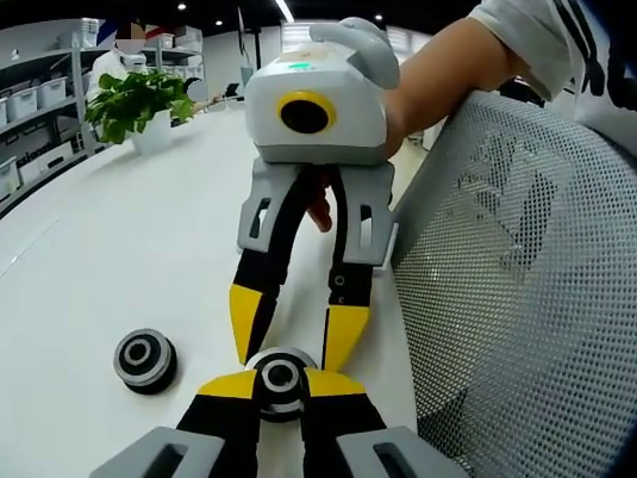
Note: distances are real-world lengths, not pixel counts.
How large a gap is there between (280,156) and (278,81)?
5.4 centimetres

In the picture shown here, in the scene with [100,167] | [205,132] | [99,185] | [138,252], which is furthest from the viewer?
[205,132]

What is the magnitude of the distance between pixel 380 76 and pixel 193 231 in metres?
0.24

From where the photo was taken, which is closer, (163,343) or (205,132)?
(163,343)

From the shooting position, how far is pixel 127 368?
0.334 feet

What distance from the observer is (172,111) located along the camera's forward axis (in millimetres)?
648

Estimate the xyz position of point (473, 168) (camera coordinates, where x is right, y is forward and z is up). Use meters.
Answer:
(0.141, 0.191, 0.065)

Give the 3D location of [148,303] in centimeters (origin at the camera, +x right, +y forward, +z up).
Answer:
(-13.9, 16.8, -5.1)

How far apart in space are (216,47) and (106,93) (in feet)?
16.08

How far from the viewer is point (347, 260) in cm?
13.2

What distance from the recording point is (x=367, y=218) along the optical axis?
0.14 meters

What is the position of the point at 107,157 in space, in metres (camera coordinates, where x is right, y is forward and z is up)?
(-0.810, 0.698, 0.342)

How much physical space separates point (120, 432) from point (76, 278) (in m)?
0.19

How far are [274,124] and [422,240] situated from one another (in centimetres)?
18.2

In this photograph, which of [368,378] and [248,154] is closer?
[368,378]

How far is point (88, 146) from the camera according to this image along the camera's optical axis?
1526 mm

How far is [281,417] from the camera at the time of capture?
10.5cm

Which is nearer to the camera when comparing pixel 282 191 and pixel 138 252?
pixel 282 191

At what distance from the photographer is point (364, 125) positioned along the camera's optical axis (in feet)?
0.37

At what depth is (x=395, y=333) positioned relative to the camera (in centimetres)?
16.5

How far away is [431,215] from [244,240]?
7.18 inches

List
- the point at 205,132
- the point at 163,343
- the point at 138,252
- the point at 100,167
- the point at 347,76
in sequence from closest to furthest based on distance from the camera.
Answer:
the point at 347,76 → the point at 163,343 → the point at 138,252 → the point at 100,167 → the point at 205,132

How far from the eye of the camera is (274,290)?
146 mm
